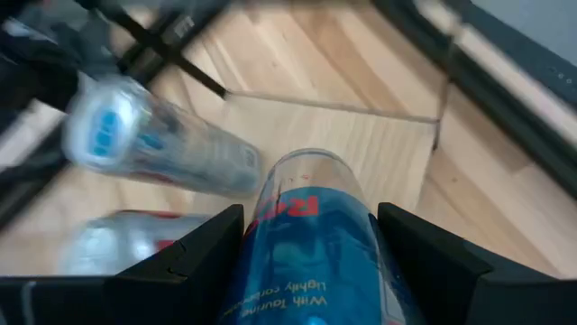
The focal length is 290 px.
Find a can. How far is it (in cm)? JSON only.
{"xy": [141, 139], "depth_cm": 15.1}
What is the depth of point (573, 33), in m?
0.227
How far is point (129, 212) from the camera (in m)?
0.168
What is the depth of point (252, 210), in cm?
26.0
